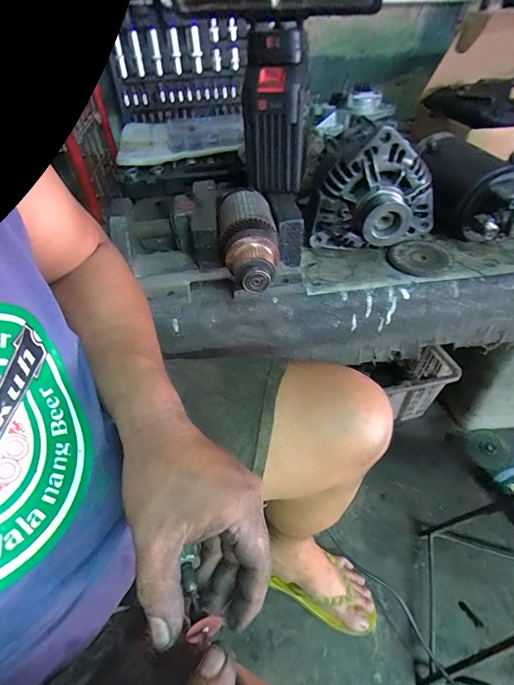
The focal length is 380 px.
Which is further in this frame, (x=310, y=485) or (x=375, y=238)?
(x=375, y=238)

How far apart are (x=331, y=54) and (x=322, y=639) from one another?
4.114ft

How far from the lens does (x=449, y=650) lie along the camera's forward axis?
2.215ft

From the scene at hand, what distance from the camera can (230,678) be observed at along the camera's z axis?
8.00 inches

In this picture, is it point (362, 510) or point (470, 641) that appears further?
point (362, 510)

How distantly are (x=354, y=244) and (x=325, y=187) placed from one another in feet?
0.34

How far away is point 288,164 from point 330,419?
33.0 centimetres

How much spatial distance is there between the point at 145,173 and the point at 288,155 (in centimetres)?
35.5

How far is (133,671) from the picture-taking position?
0.926 feet

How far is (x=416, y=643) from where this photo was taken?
680 millimetres

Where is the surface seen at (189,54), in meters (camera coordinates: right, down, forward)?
(-0.145, -0.617, 0.808)

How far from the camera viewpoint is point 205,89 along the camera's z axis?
2.808ft

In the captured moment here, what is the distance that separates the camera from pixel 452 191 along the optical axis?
61.4cm

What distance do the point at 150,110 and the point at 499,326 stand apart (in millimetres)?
851

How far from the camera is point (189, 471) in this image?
0.828 feet

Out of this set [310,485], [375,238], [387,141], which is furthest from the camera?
[375,238]

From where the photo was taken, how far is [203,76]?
2.754ft

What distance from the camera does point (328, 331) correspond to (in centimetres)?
54.8

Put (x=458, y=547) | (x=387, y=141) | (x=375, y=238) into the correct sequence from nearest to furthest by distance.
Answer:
(x=387, y=141), (x=375, y=238), (x=458, y=547)

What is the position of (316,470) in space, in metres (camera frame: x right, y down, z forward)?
(0.060, 0.129, 0.380)

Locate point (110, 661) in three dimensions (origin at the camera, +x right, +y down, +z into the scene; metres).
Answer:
(-0.114, 0.248, 0.294)

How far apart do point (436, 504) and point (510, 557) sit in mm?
158

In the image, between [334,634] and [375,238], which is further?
[334,634]
